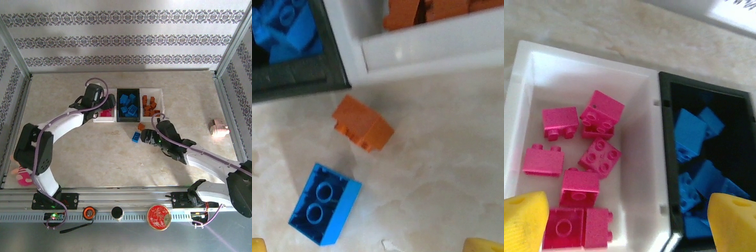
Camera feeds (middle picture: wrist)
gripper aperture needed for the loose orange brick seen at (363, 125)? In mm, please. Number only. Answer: 25
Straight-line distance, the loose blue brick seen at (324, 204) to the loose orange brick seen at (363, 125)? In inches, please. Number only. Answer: 2.4
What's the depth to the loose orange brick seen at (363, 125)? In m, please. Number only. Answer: 0.161
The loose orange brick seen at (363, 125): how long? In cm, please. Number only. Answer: 4.4
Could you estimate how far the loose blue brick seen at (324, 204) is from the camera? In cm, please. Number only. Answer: 17.3
